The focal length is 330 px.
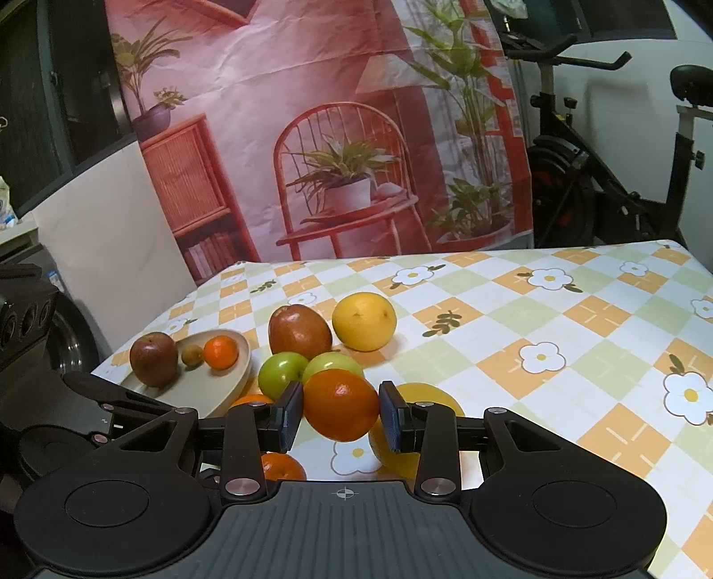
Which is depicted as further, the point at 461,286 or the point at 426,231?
the point at 426,231

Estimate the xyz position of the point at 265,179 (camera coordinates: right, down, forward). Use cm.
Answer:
(-21.3, -37.2, 86.9)

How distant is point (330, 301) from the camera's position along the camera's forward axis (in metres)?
0.439

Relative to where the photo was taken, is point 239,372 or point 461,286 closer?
point 239,372

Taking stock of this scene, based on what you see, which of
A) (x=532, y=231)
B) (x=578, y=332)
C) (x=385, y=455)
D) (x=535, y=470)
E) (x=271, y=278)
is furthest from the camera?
(x=532, y=231)

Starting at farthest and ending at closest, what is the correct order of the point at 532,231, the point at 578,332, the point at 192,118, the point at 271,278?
the point at 532,231
the point at 192,118
the point at 271,278
the point at 578,332

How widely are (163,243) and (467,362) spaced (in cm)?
120.5

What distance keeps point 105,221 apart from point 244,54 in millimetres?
820

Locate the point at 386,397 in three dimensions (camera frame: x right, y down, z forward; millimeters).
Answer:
(18, 34, 129)

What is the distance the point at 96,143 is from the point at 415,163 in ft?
4.354

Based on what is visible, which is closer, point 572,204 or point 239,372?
point 239,372

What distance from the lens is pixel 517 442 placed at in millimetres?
77

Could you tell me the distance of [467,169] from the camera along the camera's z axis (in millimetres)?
999

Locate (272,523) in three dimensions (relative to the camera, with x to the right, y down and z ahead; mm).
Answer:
(-12, 35, 46)

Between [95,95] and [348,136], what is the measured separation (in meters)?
1.198

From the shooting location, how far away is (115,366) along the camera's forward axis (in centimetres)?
45.5

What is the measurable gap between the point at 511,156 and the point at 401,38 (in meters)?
0.573

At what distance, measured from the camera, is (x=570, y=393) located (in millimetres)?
194

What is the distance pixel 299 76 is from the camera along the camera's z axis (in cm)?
76.3

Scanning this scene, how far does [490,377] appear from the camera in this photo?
9.43 inches

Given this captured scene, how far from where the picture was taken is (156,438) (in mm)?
78

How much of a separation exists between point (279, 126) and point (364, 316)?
30.18 inches

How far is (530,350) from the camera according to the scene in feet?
0.817
